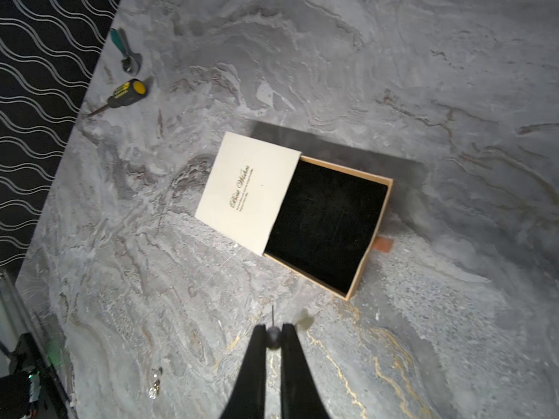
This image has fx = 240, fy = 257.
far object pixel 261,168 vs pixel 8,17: pixel 8,17
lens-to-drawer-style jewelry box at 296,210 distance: 21.0cm
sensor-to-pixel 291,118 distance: 25.1cm
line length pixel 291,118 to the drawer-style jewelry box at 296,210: 10.0cm
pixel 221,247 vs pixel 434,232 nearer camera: pixel 434,232
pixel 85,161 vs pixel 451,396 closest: pixel 451,396
